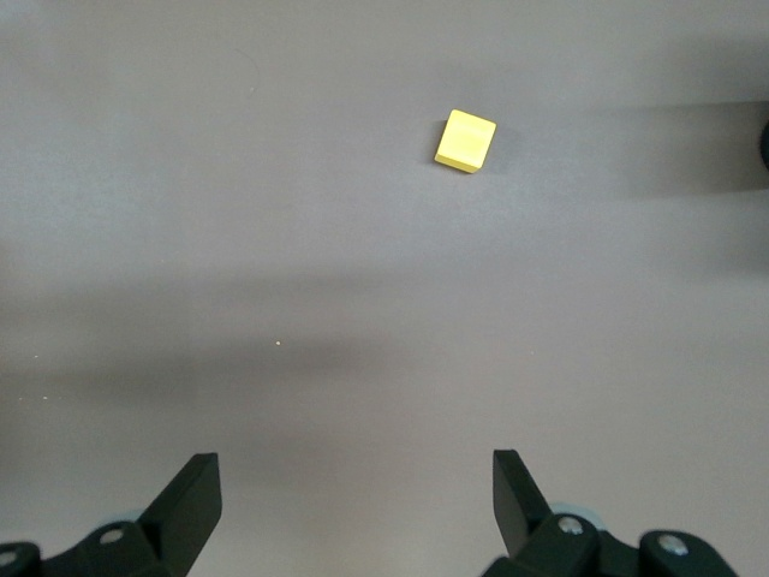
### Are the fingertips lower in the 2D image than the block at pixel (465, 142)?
yes

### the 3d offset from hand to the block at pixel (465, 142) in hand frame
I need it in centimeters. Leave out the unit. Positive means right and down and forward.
[9.8, -17.8, 35.5]

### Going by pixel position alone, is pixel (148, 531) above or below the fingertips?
below

